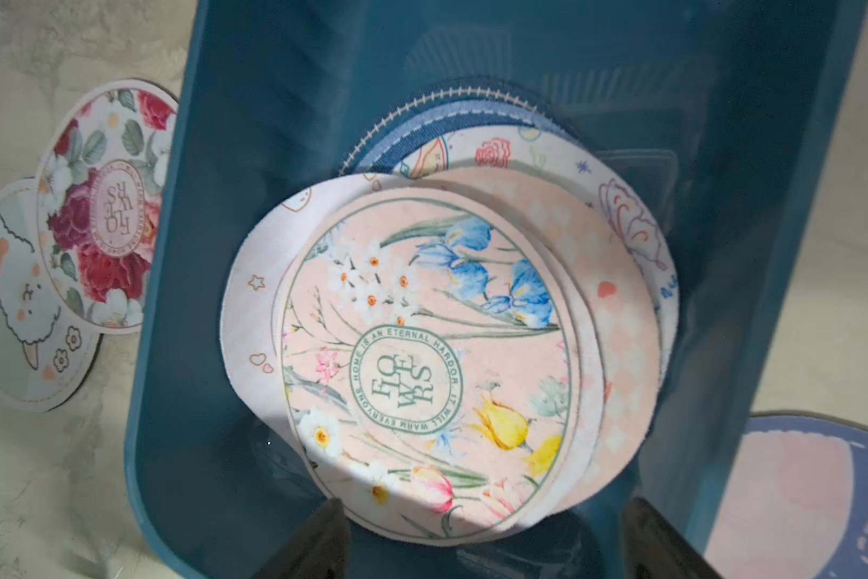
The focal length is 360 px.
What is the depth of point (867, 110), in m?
0.167
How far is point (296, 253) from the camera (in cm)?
21.6
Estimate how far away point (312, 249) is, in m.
0.211
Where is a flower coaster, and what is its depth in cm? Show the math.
Location: (432, 365)
Edges: (405, 188), (456, 543)
Apparent size = √((456 - 405)² + (543 - 188)²) = 359 px
Physical size ≈ 18.5 cm
Distance from the camera = focal length · physical size / apparent size = 360 · 18.5 / 359 = 18.6 cm
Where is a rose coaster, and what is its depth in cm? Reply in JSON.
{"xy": [103, 164], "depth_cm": 28.2}
